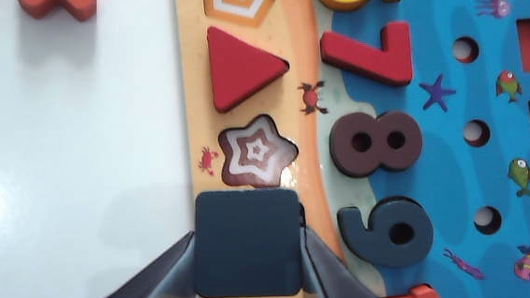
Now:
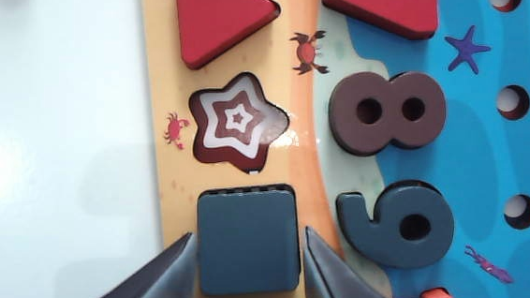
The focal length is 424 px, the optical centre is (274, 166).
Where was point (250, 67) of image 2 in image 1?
[266, 109]
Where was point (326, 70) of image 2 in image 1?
[326, 111]
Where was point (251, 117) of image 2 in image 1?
[267, 149]
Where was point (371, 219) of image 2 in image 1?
[366, 228]
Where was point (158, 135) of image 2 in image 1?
[194, 164]
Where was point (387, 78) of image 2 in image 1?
[374, 116]
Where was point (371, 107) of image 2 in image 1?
[363, 139]
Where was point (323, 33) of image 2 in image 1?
[323, 83]
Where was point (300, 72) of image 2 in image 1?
[306, 113]
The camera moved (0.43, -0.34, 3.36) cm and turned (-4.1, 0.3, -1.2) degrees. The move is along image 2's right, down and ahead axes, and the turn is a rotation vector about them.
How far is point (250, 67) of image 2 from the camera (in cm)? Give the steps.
Same point in image 1: (266, 109)
Lens distortion: small
Without the rotation = (266, 109) rotated by (4.1, -0.3, 1.2) degrees = (265, 78)
Shift in x = 265 − 250 = 15 px
Pixels from centre = 265 − 274 = -9 px
Depth = (focal length × move right − pixels from centre × move ahead) ÷ shift = (424 × 0.43 − (-9) × 3.36) ÷ 15 = (182.32 − (-30.24)) ÷ 15 = 212.56 ÷ 15 = 14.2 cm
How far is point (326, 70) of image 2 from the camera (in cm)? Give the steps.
Same point in image 1: (326, 111)
Lens distortion: small
Without the rotation = (326, 111) rotated by (4.1, -0.3, 1.2) degrees = (326, 81)
Shift in y = 81 − 70 = 11 px
Pixels from centre = 81 − 166 = -85 px
Depth = (focal length × move down − pixels from centre × move ahead) ÷ shift = (424 × (-0.34) − (-85) × 3.36) ÷ 11 = (-144.16 − (-285.6)) ÷ 11 = 141.44 ÷ 11 = 12.9 cm
